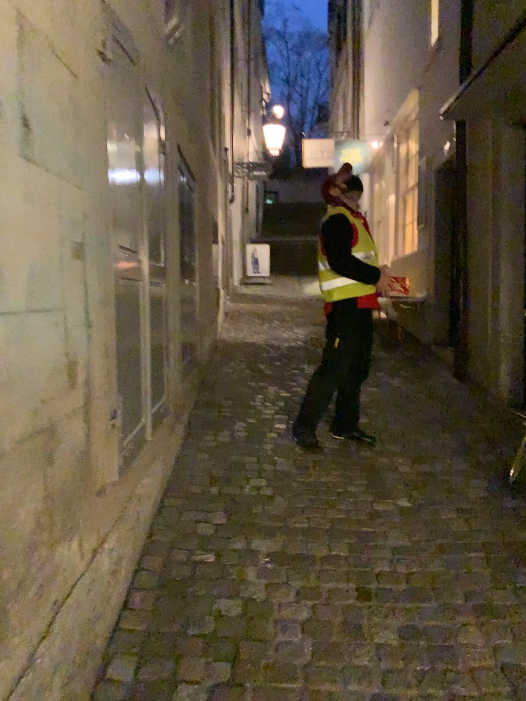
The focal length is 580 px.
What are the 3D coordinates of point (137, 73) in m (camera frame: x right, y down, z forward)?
(-0.49, -1.05, 2.26)

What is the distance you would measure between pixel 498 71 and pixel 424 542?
3.33 meters

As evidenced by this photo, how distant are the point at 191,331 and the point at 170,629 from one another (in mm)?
2689

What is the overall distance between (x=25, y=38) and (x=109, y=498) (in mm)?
1329

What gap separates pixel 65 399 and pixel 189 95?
10.2 ft

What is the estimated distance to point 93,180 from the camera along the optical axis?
1.73m

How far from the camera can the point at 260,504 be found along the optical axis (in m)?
2.80

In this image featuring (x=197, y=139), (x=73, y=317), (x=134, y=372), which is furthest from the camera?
(x=197, y=139)

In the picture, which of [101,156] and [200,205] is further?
[200,205]

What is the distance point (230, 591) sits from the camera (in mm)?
2096

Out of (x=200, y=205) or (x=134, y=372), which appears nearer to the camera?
(x=134, y=372)

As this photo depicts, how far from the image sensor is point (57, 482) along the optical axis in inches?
55.4

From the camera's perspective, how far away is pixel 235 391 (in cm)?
470

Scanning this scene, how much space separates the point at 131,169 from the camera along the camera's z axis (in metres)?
2.23

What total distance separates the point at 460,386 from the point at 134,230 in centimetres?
349

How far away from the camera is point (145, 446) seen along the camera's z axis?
2.48 m

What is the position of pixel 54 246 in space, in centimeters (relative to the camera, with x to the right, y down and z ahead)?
(-50, -23, 140)

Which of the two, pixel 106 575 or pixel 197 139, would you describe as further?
pixel 197 139

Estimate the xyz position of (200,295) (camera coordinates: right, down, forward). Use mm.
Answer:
(-480, -365, 4504)

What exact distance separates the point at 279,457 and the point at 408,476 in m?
0.74

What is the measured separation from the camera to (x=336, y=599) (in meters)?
2.08

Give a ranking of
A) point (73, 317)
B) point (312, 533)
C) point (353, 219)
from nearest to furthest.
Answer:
1. point (73, 317)
2. point (312, 533)
3. point (353, 219)

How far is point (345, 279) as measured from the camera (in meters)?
3.45
